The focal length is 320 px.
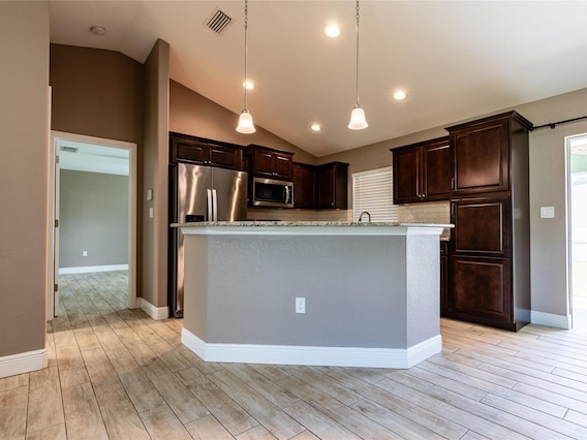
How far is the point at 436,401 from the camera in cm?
190

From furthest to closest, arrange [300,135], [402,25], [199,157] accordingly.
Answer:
[300,135]
[199,157]
[402,25]

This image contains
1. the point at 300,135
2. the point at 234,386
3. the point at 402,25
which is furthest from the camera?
the point at 300,135

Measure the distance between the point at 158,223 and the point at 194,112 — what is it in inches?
76.6

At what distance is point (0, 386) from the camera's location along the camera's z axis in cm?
212

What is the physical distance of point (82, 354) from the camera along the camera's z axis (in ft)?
8.75

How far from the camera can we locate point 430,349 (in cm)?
256

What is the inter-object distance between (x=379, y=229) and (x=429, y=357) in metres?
1.13

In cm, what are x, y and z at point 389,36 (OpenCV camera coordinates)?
(92, -176, 310)

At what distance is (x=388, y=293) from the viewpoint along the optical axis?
7.75ft

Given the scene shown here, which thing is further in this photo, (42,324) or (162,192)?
(162,192)

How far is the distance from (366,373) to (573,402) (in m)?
1.21

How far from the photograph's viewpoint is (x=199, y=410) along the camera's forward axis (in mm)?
1826

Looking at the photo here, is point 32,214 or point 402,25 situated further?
point 402,25

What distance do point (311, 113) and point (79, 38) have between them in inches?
116

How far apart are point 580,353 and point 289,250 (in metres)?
2.58

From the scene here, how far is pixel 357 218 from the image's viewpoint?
219 inches

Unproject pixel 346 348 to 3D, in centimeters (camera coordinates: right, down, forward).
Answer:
(39, 95, 237)

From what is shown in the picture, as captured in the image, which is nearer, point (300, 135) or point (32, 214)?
point (32, 214)

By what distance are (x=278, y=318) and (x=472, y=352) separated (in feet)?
5.45

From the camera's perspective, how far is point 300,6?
300cm

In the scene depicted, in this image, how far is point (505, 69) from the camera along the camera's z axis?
10.5 ft

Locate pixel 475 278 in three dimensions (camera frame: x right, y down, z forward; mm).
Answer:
(1989, 637, 3491)
